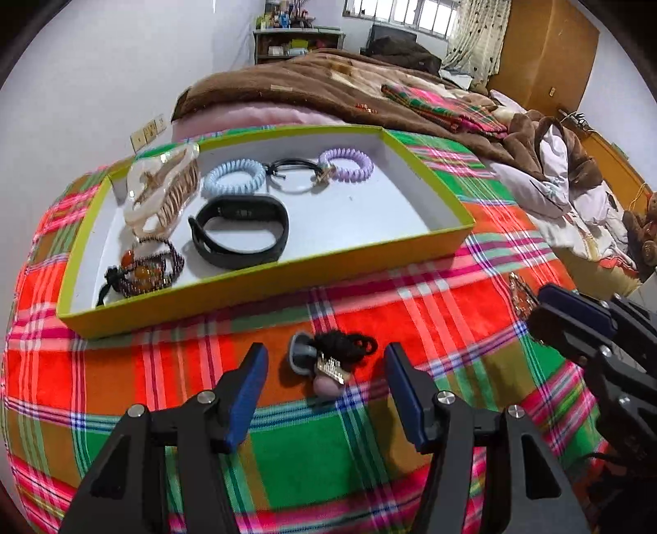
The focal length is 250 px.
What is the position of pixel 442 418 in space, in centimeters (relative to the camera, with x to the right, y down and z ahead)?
(3.9, 4.5, 6.8)

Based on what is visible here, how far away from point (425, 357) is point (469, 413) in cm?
6.5

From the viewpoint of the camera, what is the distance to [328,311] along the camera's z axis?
0.459ft

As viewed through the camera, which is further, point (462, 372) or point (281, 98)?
point (281, 98)

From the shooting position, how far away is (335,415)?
0.109 meters

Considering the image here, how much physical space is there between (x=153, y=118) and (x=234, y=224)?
3.914 feet

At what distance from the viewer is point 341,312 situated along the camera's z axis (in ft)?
0.460

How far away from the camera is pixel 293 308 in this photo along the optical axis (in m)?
0.139

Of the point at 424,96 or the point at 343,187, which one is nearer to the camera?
the point at 343,187

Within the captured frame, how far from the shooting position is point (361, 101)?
0.458 metres

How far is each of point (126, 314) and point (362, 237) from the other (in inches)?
6.07

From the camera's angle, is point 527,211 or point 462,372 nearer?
point 462,372

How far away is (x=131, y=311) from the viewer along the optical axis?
0.101 meters

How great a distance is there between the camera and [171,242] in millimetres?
143

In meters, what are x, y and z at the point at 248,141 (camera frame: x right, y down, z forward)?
(-0.069, -0.127, 0.194)

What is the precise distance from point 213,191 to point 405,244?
0.149m

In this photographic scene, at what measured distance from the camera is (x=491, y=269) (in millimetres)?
172

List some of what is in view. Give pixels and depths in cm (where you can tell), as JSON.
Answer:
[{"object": "yellow-rimmed tray", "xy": [267, 273], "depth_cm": 11.6}, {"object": "black wristband", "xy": [240, 231], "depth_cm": 16.4}, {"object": "blue coil tie", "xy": [234, 180]}, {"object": "beaded bracelet", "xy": [142, 269]}, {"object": "purple coil tie", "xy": [346, 164]}, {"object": "charm", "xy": [294, 175], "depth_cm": 20.4}]
